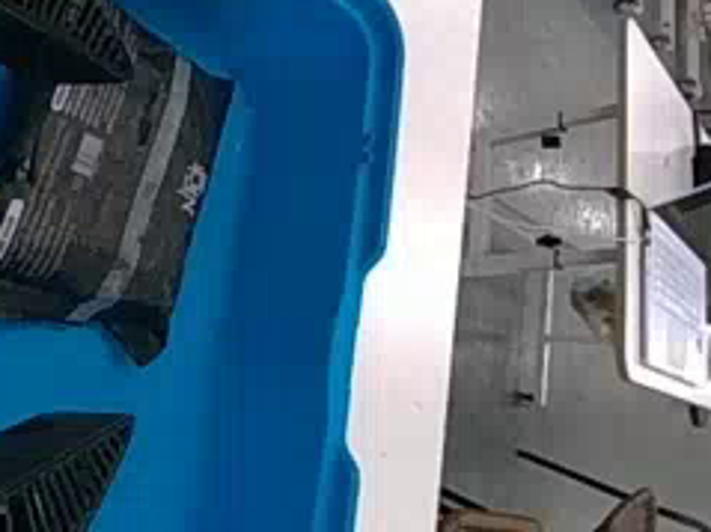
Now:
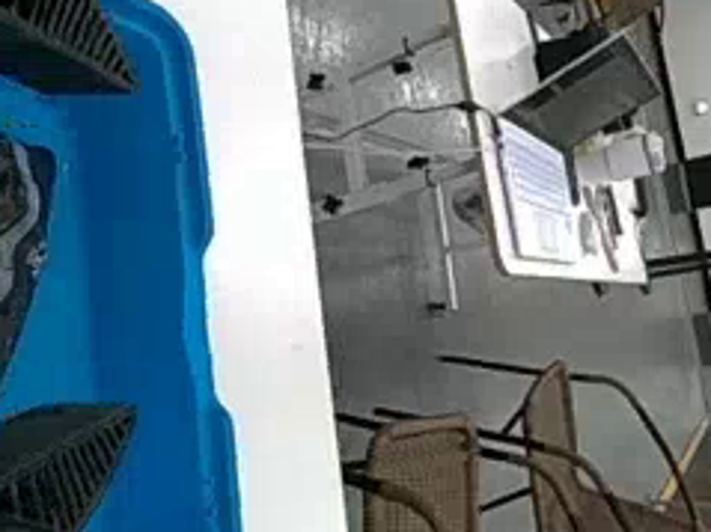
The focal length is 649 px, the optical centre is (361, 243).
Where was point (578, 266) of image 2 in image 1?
[701, 390]
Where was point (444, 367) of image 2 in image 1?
[521, 464]
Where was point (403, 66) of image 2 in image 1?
[551, 141]
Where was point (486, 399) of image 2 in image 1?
[559, 511]
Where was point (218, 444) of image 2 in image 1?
[338, 500]
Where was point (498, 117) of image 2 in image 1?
[649, 211]
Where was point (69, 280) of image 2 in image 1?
[214, 270]
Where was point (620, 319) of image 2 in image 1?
out of view
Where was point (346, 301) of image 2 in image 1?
hidden
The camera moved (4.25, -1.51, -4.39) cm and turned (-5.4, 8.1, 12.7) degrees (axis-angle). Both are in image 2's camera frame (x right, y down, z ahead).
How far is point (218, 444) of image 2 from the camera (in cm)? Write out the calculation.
Match in image 1: (338, 500)
Lens distortion: small
Without the rotation = (338, 500) rotated by (5.4, -8.1, -12.7) degrees = (298, 443)
Parallax in x = 298 - 218 = 80 px
Pixels from centre = 298 - 361 = -63 px
Depth = (focal length · move right - pixels from centre · move ahead) / parallax = (649 · 4.25 - (-63) · (-4.39)) / 80 = (2758.25 - 276.57) / 80 = 2481.68 / 80 = 31.0 cm
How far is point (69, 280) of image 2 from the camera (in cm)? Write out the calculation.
Match in image 1: (214, 270)
Lens distortion: small
Without the rotation = (214, 270) rotated by (5.4, -8.1, -12.7) degrees = (118, 252)
Parallax in x = 118 - 69 = 49 px
Pixels from centre = 118 - 361 = -243 px
Depth = (focal length · move right - pixels from centre · move ahead) / parallax = (649 · 4.25 - (-243) · (-4.39)) / 49 = (2758.25 - 1066.77) / 49 = 1691.48 / 49 = 34.5 cm
